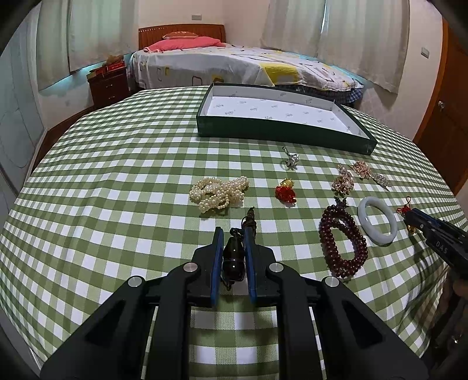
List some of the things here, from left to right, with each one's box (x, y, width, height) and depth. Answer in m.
1. brown wooden nightstand: [88, 68, 42, 42]; 1.369 m
2. bed: [130, 24, 234, 80]; 0.600 m
3. red pillow: [144, 37, 81, 15]; 1.399 m
4. pearl necklace: [189, 176, 60, 37]; 0.183 m
5. green white tray: [197, 83, 180, 72]; 0.337 m
6. red cord charm: [275, 179, 22, 25]; 0.183 m
7. silver brooch: [282, 146, 18, 24]; 0.225 m
8. dark red bead bracelet: [319, 198, 49, 80]; 0.168 m
9. white jade bangle: [358, 197, 40, 48]; 0.148 m

